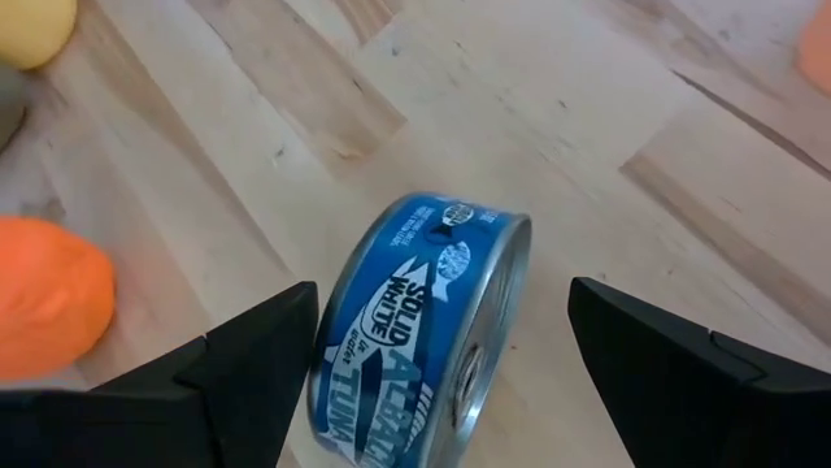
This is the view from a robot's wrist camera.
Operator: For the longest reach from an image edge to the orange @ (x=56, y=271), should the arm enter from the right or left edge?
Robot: right
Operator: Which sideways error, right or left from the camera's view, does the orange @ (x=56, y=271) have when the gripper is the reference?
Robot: left
